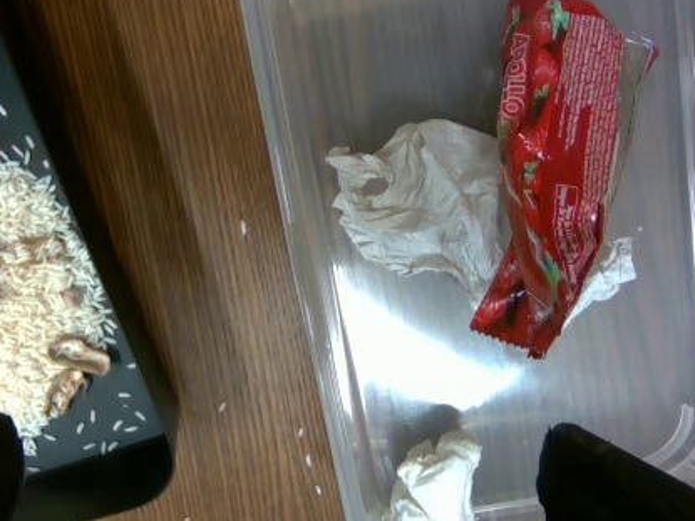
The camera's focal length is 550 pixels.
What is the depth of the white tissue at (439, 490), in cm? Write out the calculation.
Actual size ≈ 3.3 cm
Opposite edges: (395, 488), (470, 493)
Size in the image = √((470 - 395)² + (493 - 488)²) = 75 px
Distance = focal length × actual size / size in the image = 550 × 3.3 / 75 = 24.2 cm
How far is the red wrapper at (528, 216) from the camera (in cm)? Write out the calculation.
Actual size ≈ 12.7 cm
Opposite edges: (494, 336), (590, 1)
Size in the image = √((590 - 494)² + (336 - 1)²) = 348 px
Distance = focal length × actual size / size in the image = 550 × 12.7 / 348 = 20.1 cm
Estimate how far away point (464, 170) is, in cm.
20.9
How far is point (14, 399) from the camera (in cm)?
25.9
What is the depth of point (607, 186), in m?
0.19
